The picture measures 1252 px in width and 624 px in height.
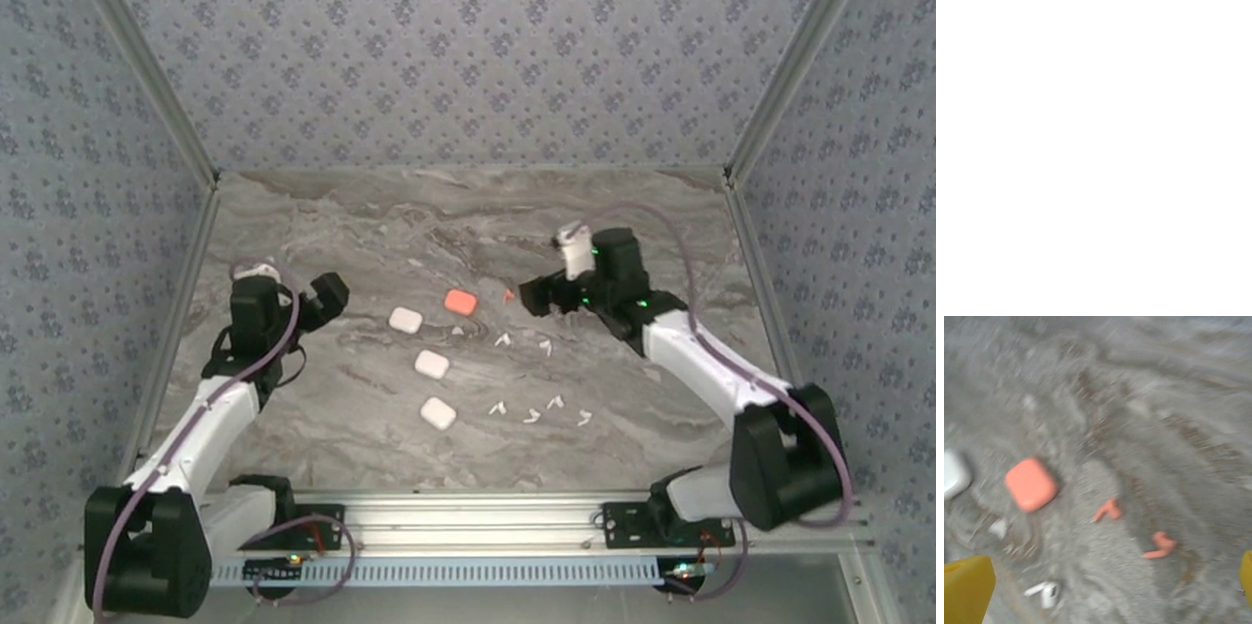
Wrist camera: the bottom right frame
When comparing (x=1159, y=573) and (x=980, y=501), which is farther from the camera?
(x=980, y=501)

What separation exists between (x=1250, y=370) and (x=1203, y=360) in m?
0.065

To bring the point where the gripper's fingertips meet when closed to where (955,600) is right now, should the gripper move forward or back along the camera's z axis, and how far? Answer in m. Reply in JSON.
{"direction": "back", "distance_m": 0.017}

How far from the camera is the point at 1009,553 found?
0.262 metres

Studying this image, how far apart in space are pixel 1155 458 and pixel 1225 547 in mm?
116

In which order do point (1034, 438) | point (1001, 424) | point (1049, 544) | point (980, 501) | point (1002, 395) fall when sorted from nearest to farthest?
point (1049, 544) → point (980, 501) → point (1034, 438) → point (1001, 424) → point (1002, 395)

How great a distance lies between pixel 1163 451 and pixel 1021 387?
0.761 ft

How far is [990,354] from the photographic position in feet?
1.410

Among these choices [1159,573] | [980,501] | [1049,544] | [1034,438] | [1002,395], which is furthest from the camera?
[1002,395]

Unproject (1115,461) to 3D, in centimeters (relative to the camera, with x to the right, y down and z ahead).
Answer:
(2.1, -1.0, 29.1)

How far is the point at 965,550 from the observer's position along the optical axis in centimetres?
27.2

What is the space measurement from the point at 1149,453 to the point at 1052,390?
173 mm

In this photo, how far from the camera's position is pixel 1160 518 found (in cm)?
25.0

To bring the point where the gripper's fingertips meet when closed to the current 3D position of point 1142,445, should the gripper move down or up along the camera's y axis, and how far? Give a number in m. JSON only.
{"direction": "up", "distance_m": 0.064}

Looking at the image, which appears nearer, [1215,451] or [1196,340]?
[1215,451]

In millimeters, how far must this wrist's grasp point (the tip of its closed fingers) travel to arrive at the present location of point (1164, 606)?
155

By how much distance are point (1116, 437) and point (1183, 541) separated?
0.469ft

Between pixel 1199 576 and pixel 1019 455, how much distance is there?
241mm

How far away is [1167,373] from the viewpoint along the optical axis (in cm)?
34.2

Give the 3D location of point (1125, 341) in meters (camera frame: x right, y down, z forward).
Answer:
(0.044, -0.202, 0.390)

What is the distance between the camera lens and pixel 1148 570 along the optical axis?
230 mm

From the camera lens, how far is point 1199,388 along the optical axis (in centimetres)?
32.0

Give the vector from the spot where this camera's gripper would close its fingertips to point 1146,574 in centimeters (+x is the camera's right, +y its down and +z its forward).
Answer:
(3.8, 6.1, 13.5)

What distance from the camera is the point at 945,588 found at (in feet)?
0.237

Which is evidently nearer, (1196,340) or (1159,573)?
(1159,573)

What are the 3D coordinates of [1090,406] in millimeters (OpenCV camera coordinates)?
(-10, -85, 337)

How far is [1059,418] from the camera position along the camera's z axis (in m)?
0.336
